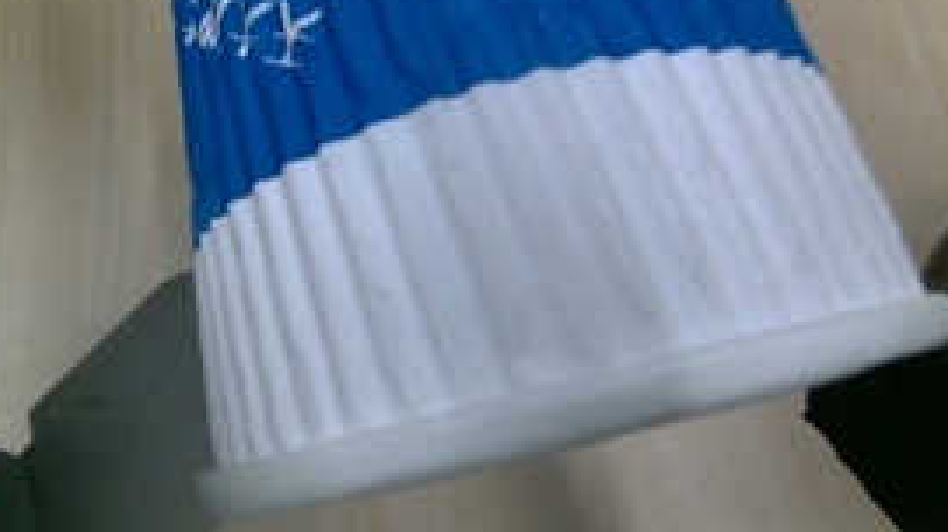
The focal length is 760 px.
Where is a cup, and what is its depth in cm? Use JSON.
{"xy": [515, 218], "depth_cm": 5.5}
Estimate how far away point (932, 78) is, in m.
0.20
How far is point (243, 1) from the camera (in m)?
0.06
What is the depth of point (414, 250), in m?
0.06
